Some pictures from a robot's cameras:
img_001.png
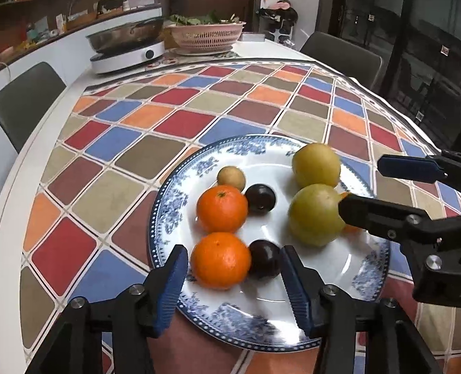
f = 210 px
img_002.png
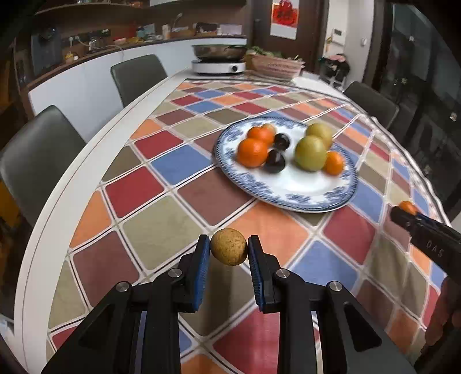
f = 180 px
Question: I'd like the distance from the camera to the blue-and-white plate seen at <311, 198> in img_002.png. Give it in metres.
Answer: 0.186 m

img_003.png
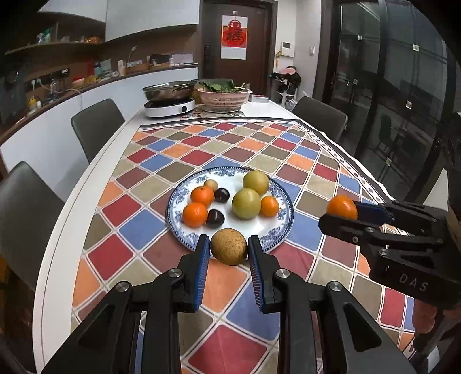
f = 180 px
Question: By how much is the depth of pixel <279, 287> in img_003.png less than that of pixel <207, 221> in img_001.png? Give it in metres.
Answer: 0.080 m

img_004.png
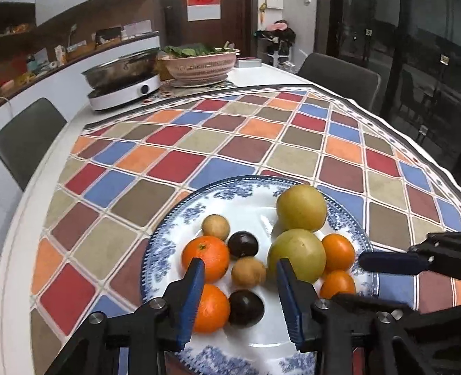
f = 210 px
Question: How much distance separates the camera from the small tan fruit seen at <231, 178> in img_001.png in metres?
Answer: 0.179 m

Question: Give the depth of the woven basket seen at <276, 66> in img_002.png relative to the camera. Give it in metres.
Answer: 0.550 m

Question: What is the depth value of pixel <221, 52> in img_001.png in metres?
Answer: 0.585 m

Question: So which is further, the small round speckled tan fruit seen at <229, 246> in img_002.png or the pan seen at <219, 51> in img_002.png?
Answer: the pan

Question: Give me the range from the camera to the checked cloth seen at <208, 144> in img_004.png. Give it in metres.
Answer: 0.341 m

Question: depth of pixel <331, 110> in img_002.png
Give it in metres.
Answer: 0.436 m

